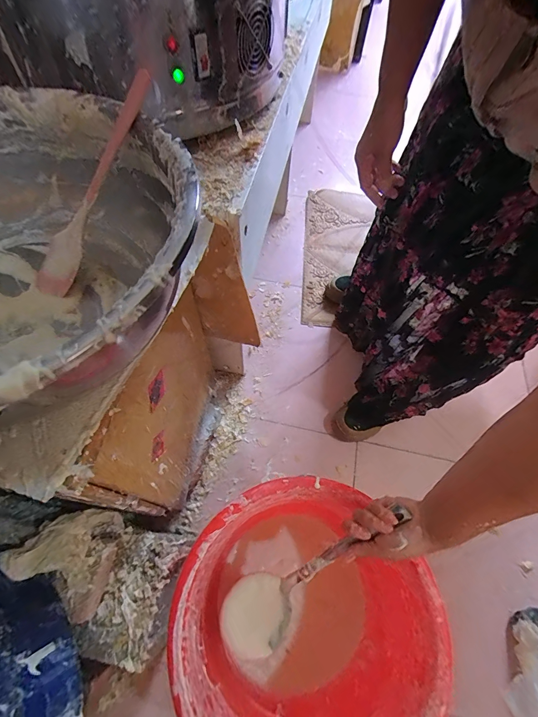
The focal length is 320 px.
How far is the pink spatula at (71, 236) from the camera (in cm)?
34.7
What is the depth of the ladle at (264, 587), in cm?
49.4
